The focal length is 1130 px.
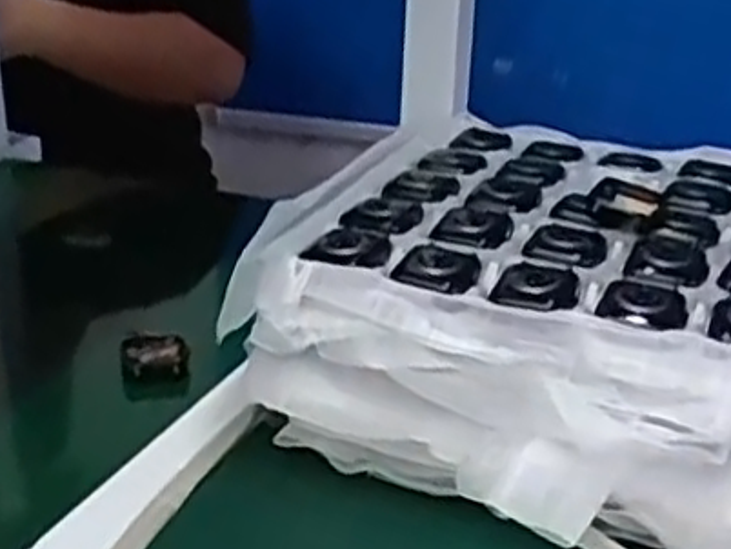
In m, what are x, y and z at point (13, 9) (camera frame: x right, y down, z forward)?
(-0.333, -0.250, 1.073)

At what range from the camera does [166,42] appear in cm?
109.9

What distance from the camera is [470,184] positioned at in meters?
0.640

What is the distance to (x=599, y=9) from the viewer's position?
104.7 cm

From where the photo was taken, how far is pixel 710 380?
1.530 ft

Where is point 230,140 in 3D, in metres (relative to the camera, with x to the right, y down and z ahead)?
(-0.169, -0.166, 1.412)

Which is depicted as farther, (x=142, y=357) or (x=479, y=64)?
(x=479, y=64)

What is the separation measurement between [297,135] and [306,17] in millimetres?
189

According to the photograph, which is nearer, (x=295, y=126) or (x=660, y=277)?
(x=660, y=277)

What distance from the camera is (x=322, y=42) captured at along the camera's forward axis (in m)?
1.225

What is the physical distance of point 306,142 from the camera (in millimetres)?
1369

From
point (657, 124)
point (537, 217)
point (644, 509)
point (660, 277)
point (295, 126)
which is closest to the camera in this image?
point (644, 509)

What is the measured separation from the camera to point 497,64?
1193 mm

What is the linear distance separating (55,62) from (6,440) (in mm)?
408

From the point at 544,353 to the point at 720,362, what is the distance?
2.89 inches

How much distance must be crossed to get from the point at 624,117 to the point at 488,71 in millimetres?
150

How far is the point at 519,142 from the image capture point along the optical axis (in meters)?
0.714

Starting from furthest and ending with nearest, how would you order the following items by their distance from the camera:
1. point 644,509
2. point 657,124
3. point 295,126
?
1. point 295,126
2. point 657,124
3. point 644,509

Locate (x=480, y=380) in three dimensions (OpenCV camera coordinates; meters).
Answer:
(0.052, 0.048, 0.506)

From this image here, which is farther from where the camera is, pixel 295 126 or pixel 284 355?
pixel 295 126

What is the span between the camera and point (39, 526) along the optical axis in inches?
49.08

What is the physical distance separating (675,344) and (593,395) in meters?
0.040

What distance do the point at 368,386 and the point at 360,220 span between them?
10.5 cm
